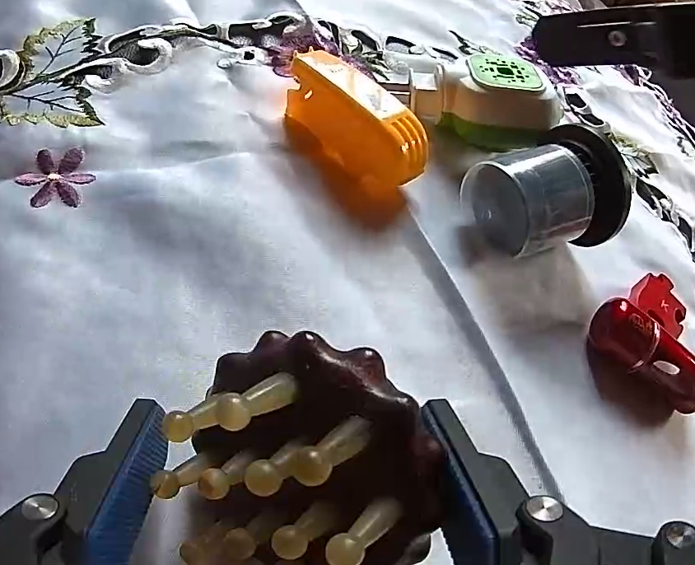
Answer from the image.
What distance is the brush at [314, 469] from the camera at? 0.084 m
What distance is pixel [202, 112] from the camera at? 0.198 m
What distance is the cloth at [137, 234] from the camera at? 0.156 m
What distance is pixel [249, 459] from the camera at? 0.095 m
What distance is pixel [90, 13] from the camera at? 0.215 m
What distance is pixel [202, 239] from the camera at? 0.164 m
